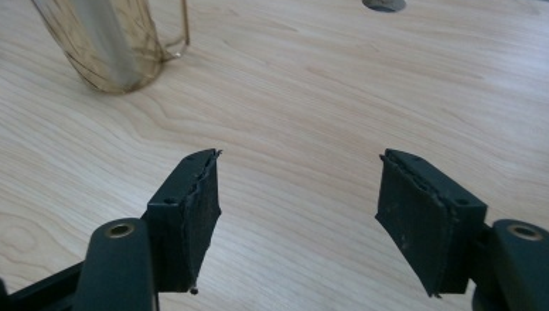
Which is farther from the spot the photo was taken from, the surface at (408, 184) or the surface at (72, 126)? the surface at (72, 126)
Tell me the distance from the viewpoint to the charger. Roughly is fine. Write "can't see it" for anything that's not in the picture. can't see it
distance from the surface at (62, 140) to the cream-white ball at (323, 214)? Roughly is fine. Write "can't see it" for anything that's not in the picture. can't see it
